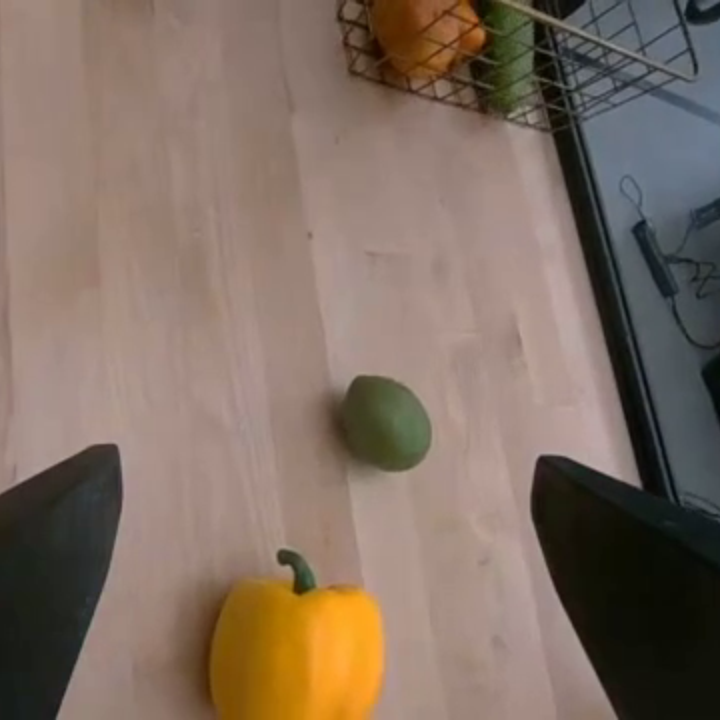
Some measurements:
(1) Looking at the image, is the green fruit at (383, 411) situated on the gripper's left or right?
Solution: right
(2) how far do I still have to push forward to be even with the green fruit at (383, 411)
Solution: approximately 24.2 cm
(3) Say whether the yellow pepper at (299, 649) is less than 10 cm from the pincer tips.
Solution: no
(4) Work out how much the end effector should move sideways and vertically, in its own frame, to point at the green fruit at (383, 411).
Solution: right: 5.0 cm and down: 10.0 cm
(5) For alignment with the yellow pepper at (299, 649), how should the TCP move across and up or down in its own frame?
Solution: left: 0.1 cm and down: 15.4 cm
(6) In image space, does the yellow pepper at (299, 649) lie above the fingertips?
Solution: no
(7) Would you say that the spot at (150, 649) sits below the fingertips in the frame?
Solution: yes
